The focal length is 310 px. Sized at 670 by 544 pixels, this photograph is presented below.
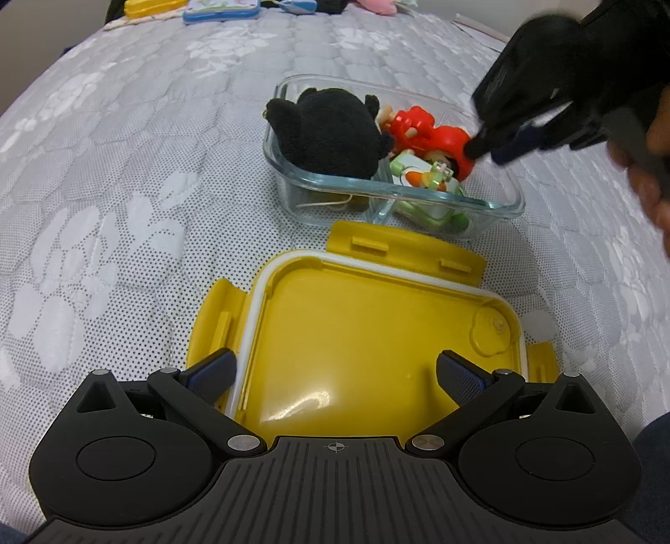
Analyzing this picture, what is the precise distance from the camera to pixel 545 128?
0.506 feet

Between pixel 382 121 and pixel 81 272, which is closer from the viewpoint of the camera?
pixel 81 272

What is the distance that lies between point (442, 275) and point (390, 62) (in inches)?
15.42

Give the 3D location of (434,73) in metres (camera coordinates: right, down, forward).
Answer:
(0.165, -0.338, 0.424)

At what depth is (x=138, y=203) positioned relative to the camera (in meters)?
0.191

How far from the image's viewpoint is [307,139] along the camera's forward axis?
7.17 inches

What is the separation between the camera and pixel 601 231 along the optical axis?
0.314 metres

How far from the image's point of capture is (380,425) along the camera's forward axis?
15.3 centimetres

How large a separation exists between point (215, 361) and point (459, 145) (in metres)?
0.236

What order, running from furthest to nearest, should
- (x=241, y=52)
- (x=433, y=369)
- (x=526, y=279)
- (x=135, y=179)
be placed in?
(x=241, y=52) → (x=526, y=279) → (x=135, y=179) → (x=433, y=369)

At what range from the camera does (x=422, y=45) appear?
51.0 cm

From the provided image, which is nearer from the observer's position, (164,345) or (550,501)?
(550,501)

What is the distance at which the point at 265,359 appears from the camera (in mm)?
159

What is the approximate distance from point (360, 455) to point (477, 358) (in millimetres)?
151

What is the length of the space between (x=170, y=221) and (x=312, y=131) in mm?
111

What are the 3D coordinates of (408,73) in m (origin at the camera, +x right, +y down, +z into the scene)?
(0.111, -0.310, 0.397)

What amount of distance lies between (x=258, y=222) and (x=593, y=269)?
1.159 feet

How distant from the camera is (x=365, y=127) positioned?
195 millimetres

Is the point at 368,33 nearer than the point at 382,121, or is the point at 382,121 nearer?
the point at 382,121

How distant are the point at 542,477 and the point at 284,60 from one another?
1.503 ft

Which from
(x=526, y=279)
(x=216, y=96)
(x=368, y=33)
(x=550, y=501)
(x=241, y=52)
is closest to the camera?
(x=550, y=501)

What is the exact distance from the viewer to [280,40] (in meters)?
0.383

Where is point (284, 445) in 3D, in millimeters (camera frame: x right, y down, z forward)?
(-11, 37, 62)
